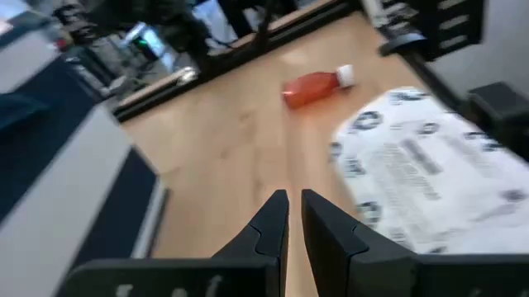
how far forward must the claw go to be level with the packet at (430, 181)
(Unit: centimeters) 7.9
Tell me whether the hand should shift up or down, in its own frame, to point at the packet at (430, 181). down
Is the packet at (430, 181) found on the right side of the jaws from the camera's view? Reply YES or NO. YES
